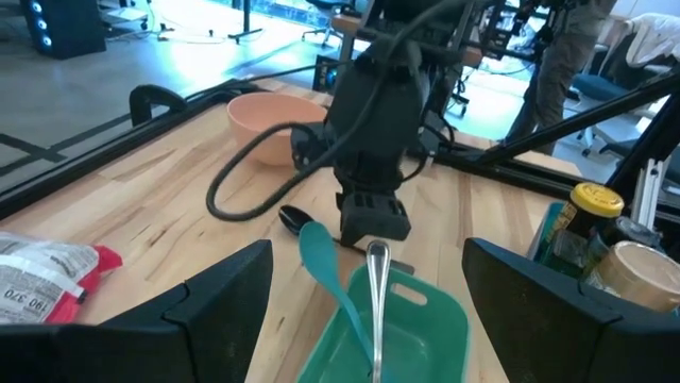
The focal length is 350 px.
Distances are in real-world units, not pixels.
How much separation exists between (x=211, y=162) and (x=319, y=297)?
275mm

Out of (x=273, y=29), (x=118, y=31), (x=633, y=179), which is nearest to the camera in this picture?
(x=633, y=179)

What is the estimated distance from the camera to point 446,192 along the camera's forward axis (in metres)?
0.545

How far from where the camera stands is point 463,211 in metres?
0.508

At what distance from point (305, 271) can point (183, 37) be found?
4.410m

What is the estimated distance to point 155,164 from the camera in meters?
0.471

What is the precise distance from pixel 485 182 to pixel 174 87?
292.0 cm

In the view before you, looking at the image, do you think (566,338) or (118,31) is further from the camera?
(118,31)

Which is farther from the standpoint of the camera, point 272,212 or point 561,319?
point 272,212

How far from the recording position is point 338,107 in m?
0.241

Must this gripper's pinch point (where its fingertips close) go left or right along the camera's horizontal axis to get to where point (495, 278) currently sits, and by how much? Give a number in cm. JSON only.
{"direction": "right", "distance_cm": 3.0}

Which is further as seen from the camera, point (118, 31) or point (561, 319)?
point (118, 31)

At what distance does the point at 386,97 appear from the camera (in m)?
0.228

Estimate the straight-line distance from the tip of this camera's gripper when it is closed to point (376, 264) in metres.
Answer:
0.199

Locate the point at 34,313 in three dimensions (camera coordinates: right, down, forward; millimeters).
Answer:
(-225, 87, 249)

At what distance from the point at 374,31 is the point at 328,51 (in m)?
3.970

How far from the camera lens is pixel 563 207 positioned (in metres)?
0.410

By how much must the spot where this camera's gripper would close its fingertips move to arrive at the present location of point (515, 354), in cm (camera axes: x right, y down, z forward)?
(3.2, 1.9, -2.8)

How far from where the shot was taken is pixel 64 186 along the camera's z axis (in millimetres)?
403

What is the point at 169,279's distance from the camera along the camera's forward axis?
32.7 cm

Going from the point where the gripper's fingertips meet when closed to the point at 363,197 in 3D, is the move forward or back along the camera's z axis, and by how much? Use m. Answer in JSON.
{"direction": "forward", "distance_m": 0.182}

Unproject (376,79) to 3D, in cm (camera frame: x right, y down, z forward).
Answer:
(2.3, -7.6, 22.5)

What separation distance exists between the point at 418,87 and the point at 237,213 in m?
0.281

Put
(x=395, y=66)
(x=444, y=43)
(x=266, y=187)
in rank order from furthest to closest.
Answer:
(x=266, y=187) → (x=444, y=43) → (x=395, y=66)

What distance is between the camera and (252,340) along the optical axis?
0.287 feet

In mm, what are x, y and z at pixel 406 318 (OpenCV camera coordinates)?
(59, 113, 313)

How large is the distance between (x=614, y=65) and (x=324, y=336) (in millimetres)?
4008
